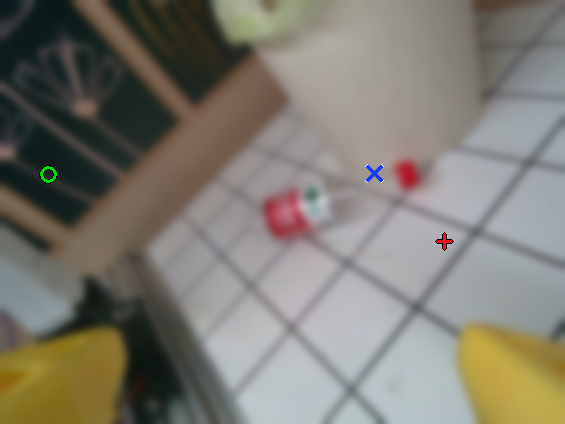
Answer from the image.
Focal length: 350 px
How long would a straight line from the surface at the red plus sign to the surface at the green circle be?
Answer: about 66.1 cm
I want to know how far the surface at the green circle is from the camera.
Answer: about 62.9 cm
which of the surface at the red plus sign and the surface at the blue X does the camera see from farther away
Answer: the surface at the blue X
